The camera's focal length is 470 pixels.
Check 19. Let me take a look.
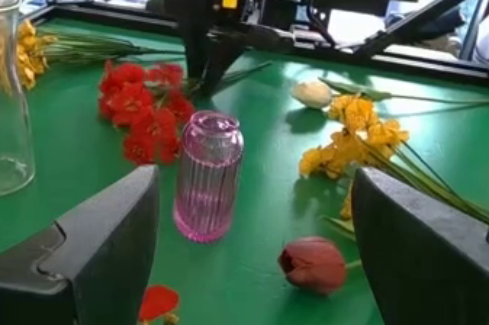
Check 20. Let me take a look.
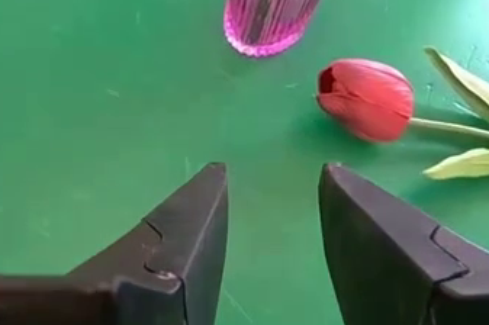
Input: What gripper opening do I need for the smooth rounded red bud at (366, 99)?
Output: 46 mm
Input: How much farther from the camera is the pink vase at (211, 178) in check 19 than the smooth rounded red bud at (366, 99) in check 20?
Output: 85 mm
